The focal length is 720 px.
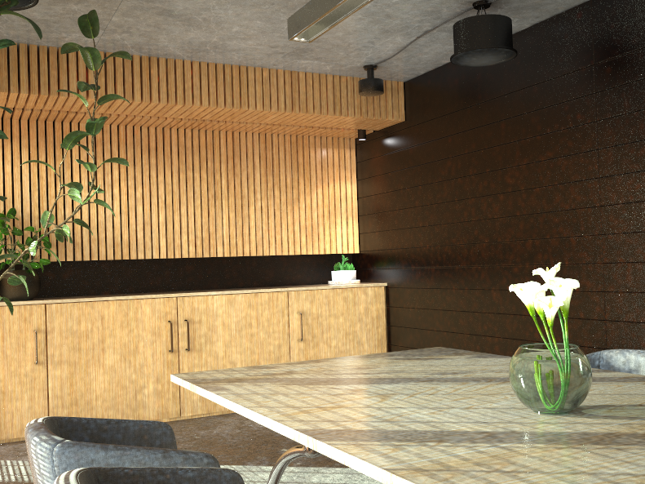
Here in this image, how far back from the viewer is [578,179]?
576 centimetres

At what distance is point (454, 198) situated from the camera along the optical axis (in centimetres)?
721

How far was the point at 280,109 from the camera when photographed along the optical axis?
288 inches

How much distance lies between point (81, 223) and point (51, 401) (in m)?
2.45

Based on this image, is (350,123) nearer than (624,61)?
No

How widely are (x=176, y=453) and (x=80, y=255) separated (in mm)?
5320

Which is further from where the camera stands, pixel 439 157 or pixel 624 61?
pixel 439 157

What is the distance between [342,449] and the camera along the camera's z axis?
221 centimetres

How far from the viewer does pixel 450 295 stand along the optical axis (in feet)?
23.9

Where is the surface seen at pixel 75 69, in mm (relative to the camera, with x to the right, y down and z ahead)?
(-2186, -1522, 6449)

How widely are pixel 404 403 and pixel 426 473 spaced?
979 millimetres

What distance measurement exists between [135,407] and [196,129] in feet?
10.1

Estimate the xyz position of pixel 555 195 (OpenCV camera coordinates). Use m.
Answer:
(1.94, -0.39, 5.98)

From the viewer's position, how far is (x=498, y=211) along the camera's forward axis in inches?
261

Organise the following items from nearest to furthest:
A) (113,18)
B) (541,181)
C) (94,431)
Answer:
1. (94,431)
2. (113,18)
3. (541,181)

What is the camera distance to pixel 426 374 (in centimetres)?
364

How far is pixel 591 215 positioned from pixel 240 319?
3.69 metres

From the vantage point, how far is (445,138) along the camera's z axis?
7328 mm

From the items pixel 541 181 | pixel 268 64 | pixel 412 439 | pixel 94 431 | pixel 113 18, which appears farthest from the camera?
pixel 268 64

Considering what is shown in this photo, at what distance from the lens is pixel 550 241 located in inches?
238

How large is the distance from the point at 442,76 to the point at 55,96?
372cm

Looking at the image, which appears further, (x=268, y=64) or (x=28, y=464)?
(x=268, y=64)

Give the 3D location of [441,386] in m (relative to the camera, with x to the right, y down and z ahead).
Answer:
(0.54, 0.65, 3.26)
